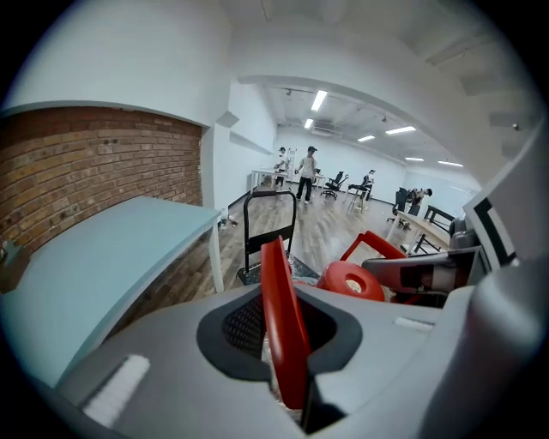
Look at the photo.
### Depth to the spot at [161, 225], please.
0.47 meters

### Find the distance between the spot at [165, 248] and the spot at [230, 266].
0.95 meters

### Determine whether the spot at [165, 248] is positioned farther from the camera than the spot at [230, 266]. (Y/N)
N

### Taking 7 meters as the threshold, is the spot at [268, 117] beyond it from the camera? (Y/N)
N

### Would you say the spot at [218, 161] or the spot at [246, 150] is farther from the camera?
the spot at [246, 150]

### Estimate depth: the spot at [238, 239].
1.65 meters

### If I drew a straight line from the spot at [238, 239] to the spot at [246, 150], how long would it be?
2.29 meters

